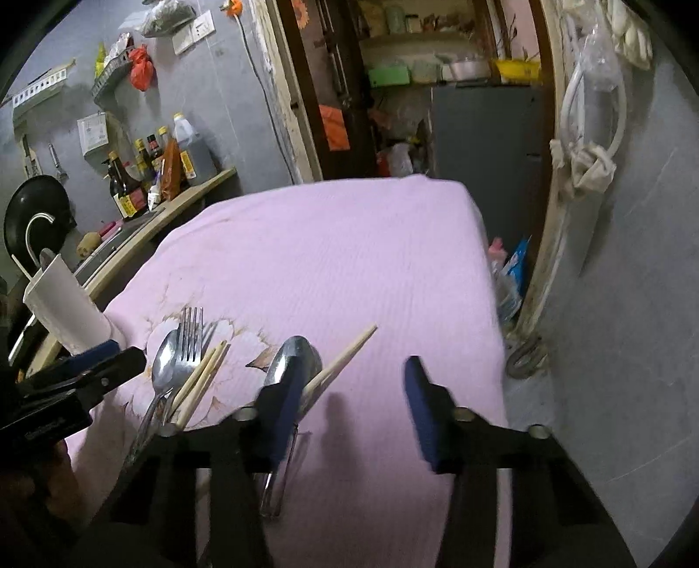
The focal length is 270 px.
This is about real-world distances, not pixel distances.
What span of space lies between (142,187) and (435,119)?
1053 mm

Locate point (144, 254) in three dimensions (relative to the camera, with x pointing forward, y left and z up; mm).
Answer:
(494, 491, 97)

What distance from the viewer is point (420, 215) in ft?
0.886

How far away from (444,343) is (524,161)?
1.013m

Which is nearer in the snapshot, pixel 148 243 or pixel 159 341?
pixel 159 341

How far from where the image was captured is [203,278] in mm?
260

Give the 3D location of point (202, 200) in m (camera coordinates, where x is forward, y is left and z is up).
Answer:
(0.667, 0.437, 0.278)

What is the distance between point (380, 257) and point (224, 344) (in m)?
0.147

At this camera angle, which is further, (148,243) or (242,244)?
(148,243)

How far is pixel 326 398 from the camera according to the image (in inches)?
5.72

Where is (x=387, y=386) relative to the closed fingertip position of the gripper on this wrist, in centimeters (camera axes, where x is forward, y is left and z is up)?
(1.5, -1.9, -1.5)

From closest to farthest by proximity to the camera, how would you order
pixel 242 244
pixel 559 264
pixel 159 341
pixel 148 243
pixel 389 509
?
pixel 389 509, pixel 159 341, pixel 242 244, pixel 148 243, pixel 559 264

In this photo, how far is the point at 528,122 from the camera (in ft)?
2.165

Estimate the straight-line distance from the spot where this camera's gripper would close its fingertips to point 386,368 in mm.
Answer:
32

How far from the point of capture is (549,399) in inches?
27.53

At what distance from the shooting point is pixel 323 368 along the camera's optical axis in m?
0.161

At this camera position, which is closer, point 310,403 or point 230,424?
point 230,424

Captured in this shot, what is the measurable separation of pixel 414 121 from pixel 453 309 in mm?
1774

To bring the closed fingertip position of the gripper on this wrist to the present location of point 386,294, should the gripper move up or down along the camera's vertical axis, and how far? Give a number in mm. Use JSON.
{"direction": "up", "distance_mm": 37}

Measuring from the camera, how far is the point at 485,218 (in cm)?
99.9

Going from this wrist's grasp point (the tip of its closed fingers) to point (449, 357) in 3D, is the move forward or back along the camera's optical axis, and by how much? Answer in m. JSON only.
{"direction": "forward", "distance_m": 0.021}

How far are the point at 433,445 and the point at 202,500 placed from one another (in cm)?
12.9

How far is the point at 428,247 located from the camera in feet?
0.752

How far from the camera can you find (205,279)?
25.9 cm

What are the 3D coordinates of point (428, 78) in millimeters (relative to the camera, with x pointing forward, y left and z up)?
(1241, -492, 1373)

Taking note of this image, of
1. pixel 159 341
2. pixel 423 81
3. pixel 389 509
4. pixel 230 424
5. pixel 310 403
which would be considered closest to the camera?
pixel 230 424

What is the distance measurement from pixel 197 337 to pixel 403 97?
186.0cm
